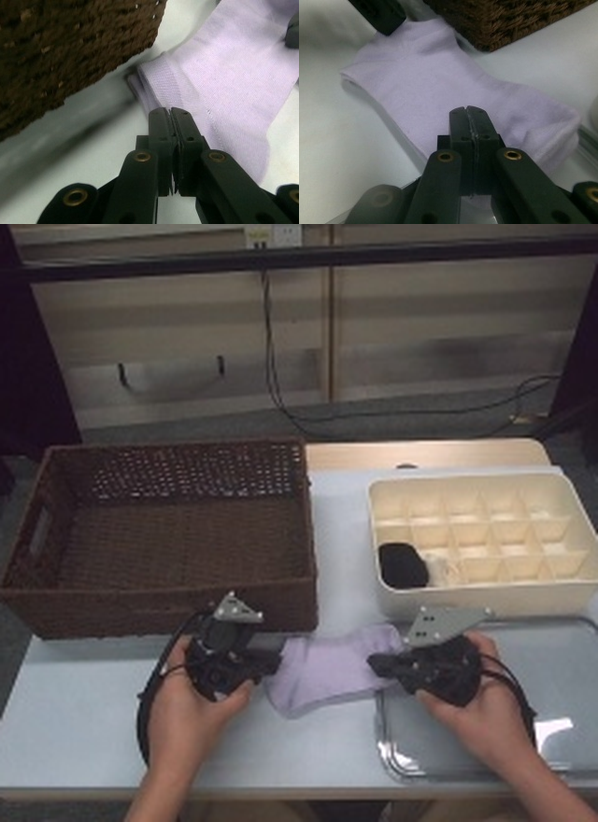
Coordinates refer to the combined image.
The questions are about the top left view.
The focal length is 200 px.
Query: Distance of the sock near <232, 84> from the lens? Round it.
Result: 12 centimetres
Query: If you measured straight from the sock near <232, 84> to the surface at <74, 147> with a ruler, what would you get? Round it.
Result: 10 centimetres
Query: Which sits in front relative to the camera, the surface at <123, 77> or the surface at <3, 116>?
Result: the surface at <3, 116>
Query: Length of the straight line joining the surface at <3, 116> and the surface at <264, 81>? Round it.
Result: 15 centimetres
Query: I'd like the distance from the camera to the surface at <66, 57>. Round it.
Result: 10 centimetres
